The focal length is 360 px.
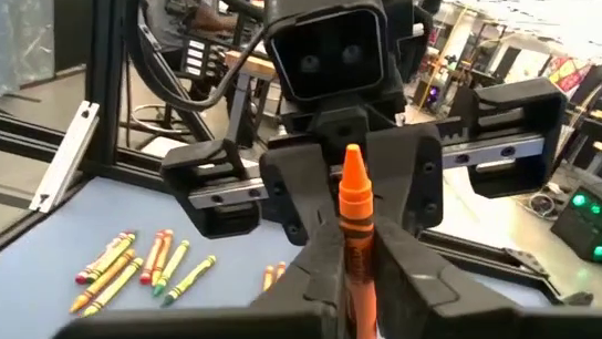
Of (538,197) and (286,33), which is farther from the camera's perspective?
(538,197)

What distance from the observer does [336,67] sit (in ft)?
0.523

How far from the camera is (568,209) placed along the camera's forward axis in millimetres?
3009

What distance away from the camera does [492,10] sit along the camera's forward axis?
14.497ft

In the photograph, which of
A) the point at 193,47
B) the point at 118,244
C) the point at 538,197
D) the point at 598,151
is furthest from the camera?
the point at 538,197

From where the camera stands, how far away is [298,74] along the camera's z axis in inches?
6.34

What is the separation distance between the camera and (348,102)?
0.169 metres

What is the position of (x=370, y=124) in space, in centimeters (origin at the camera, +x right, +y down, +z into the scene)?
(3.4, -2.2, 17.2)

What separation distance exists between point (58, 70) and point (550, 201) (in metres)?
4.510

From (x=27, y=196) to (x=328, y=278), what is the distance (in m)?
0.509

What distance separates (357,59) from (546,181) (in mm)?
112

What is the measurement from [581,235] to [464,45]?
9.227 feet

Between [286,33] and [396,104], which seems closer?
[286,33]

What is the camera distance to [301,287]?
0.211 feet

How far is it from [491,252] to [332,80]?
1.897 feet

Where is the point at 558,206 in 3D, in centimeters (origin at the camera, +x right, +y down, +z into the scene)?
(248.4, 35.5, 329.6)

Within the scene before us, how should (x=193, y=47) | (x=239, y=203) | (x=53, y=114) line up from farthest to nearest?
1. (x=53, y=114)
2. (x=193, y=47)
3. (x=239, y=203)

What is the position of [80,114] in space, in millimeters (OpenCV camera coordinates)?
(-287, -71, 481)

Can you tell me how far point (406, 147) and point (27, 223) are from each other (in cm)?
43.9

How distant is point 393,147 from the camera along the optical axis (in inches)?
5.85

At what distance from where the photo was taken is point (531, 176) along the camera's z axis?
0.579 feet

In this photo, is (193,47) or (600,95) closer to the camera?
(193,47)

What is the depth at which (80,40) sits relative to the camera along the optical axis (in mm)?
3053
